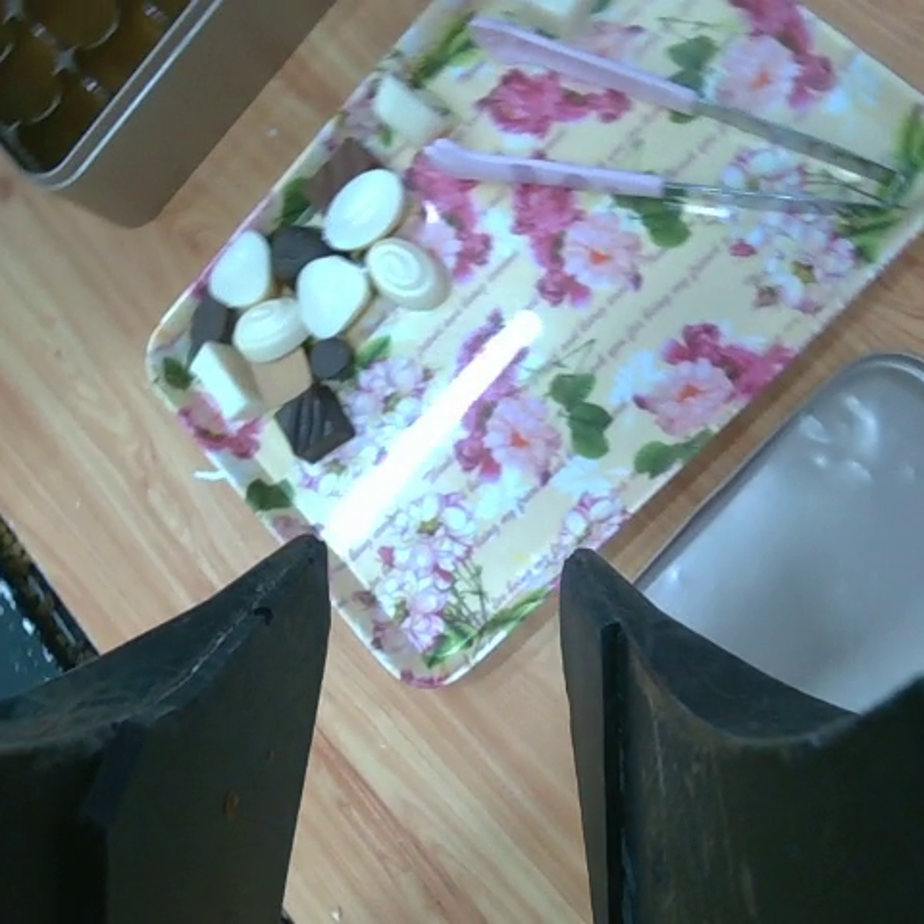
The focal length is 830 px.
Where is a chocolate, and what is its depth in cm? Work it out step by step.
Position in the image: (310, 418)
Endpoints: (296, 396), (332, 451)
Apparent span = √((332 - 296)² + (451 - 396)²) = 66 px
True span ≈ 2.8 cm
Distance = focal length × true span / apparent span = 830 × 2.8 / 66 = 35.2 cm
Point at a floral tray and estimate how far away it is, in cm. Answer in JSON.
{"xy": [536, 395], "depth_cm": 33.9}
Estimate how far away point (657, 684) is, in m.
0.081
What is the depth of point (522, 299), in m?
0.343
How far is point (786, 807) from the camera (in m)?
0.049
